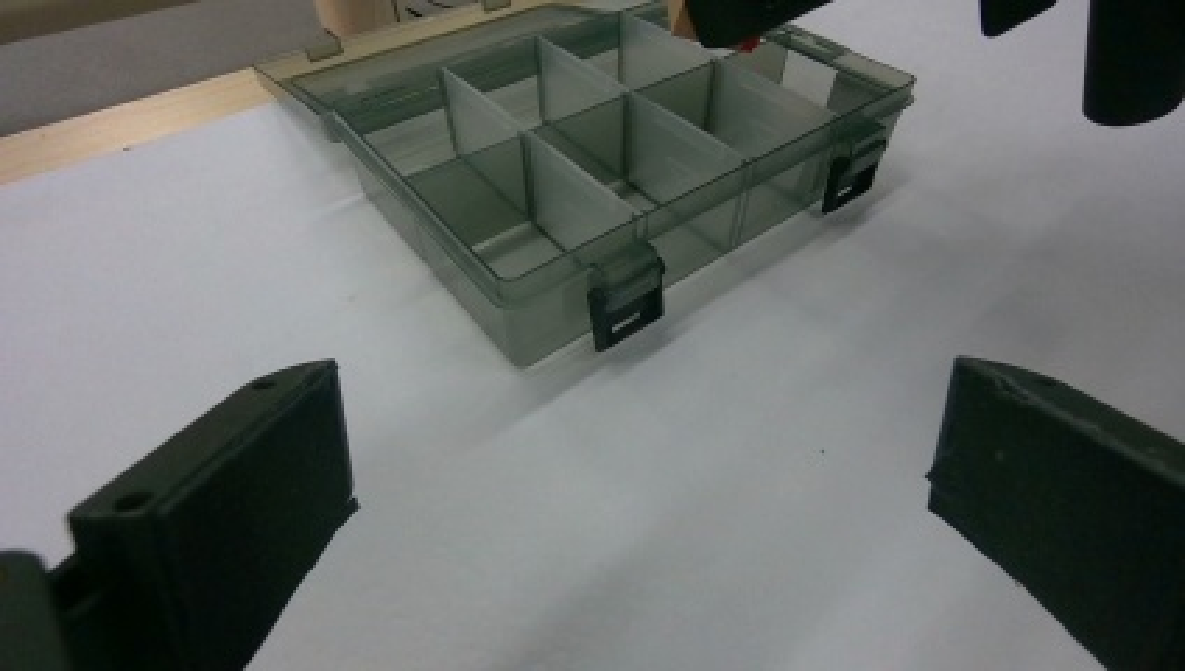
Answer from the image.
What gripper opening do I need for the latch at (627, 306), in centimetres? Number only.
3

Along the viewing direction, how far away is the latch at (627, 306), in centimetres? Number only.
19

